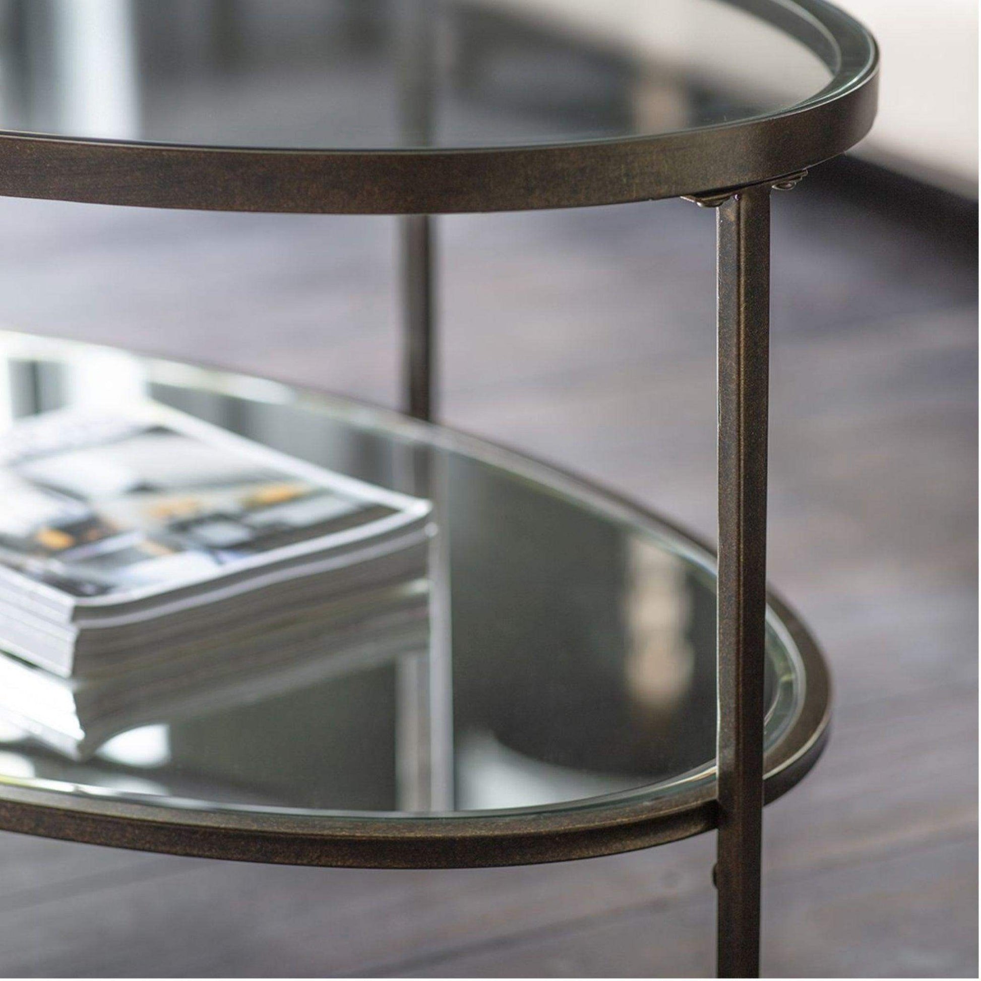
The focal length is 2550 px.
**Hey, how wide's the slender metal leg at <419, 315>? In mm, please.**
20 millimeters.

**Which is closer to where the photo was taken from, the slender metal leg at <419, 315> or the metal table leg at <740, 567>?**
The metal table leg.

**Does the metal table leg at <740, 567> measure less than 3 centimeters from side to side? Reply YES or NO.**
YES.

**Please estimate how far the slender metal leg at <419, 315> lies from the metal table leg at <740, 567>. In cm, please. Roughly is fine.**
67 centimeters.

